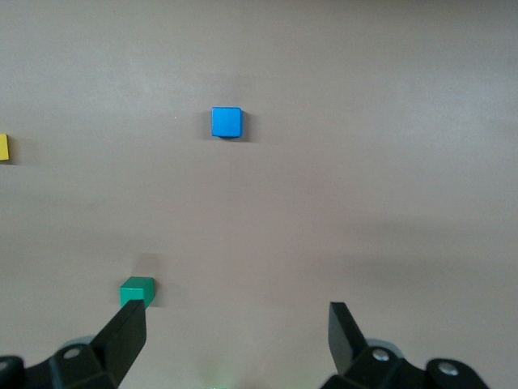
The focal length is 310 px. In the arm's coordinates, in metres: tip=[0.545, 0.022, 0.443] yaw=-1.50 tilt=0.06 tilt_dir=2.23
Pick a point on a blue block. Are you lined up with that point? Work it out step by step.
Blue block: pixel (227, 117)
Where the gripper would land: (265, 191)
Gap right in the picture ≈ -0.061 m
Gap up in the picture ≈ 0.135 m
Picture right, in the arm's axes = (cos(yaw), sin(yaw)) = (cos(-1.50), sin(-1.50)) = (0.071, -0.997)
Picture up, in the arm's axes = (-sin(yaw), cos(yaw)) = (0.997, 0.071)
Move = gap right × picture right + gap up × picture up = -0.061 × (0.071, -0.997) + 0.135 × (0.997, 0.071) = (0.130, 0.070) m
Target = tip + move = (0.545, 0.022) + (0.130, 0.070) = (0.675, 0.092) m
Length of the move = √(0.130² + 0.070²) = 0.148 m
Lined up (within 0.02 m)? 0.148 ≥ 0.02, so no
